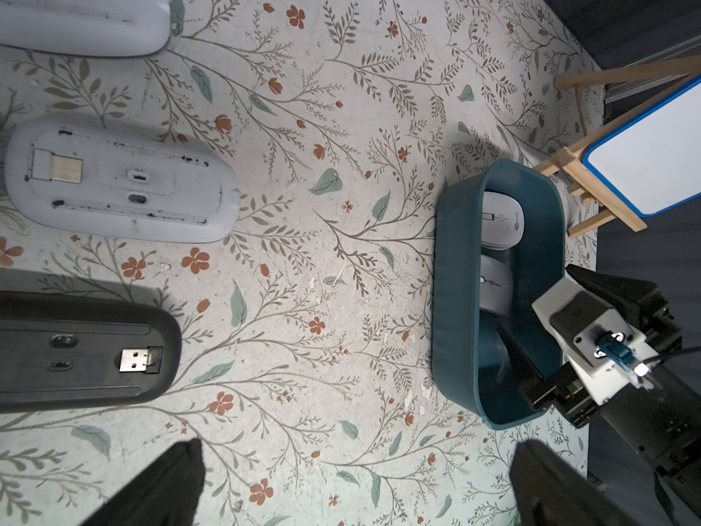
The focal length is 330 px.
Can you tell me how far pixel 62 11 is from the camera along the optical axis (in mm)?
171

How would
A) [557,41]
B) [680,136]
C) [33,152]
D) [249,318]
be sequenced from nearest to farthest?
[33,152]
[249,318]
[680,136]
[557,41]

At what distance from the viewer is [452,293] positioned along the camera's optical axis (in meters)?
0.32

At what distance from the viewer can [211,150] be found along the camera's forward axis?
0.763ft

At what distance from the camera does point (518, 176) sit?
0.35m

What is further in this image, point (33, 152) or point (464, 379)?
point (464, 379)

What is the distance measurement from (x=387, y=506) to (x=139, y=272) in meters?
0.29

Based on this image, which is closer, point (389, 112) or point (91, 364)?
point (91, 364)

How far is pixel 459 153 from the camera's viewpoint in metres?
0.38

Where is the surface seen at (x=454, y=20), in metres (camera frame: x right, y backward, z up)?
(0.119, -0.381, 0.259)

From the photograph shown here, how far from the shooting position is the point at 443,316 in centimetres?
32.6

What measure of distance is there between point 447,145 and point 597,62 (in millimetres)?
500

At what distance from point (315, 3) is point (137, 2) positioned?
5.74 inches

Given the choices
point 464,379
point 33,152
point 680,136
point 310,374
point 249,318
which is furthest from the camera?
point 680,136

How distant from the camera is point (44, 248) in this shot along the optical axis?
7.26 inches

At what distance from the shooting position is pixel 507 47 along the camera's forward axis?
0.44 m

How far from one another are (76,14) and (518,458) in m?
0.27

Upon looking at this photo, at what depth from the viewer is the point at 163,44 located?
201mm

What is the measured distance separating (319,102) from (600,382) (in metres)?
0.30

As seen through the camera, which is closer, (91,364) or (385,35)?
(91,364)

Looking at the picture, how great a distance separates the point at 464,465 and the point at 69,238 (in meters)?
0.42

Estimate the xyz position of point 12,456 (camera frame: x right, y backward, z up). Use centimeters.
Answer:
(-18.0, -17.4, -9.7)

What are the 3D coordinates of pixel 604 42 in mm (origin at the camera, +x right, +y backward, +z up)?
(447, -582, 362)
